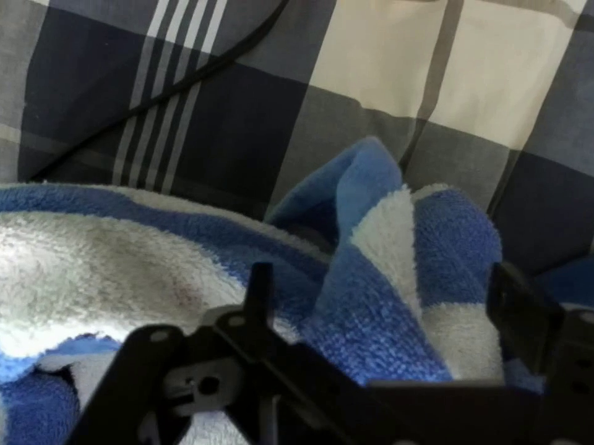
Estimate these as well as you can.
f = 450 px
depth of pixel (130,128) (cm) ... 27.8
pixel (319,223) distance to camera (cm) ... 21.7
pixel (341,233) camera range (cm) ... 16.0
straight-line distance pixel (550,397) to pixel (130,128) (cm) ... 26.1
